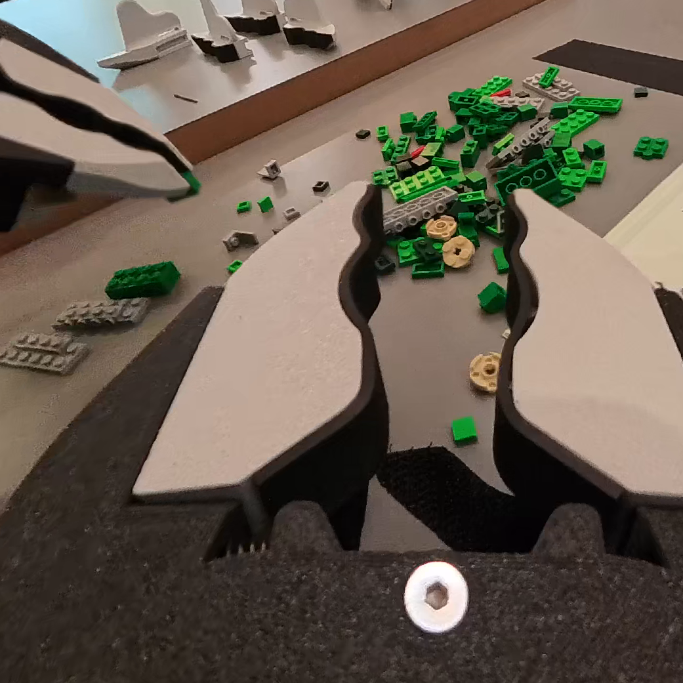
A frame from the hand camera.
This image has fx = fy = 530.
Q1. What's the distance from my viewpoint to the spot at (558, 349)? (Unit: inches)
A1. Around 3.1 inches

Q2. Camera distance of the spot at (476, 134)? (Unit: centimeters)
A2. Around 30.1 centimeters

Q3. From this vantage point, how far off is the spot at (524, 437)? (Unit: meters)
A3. Around 0.070 meters

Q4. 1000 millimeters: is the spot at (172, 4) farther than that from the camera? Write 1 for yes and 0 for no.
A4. 0

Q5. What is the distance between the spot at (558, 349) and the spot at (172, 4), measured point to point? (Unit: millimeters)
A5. Around 885 millimeters

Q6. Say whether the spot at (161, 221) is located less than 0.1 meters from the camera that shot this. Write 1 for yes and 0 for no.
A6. 0

